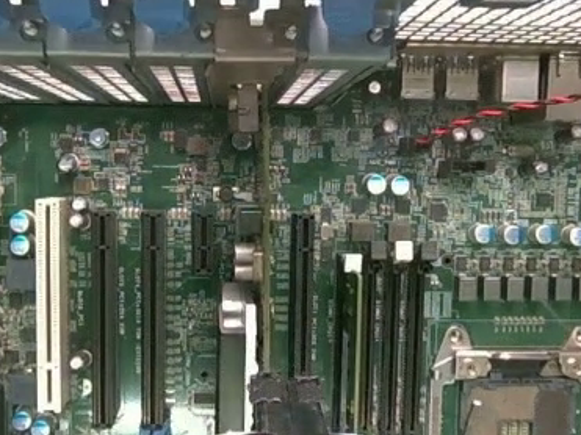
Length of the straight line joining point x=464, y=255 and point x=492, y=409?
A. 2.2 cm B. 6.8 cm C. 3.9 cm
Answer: B
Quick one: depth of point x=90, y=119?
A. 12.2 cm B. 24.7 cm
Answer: B
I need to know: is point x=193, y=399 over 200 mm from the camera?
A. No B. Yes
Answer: B
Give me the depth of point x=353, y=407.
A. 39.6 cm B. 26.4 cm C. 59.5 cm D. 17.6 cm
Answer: B
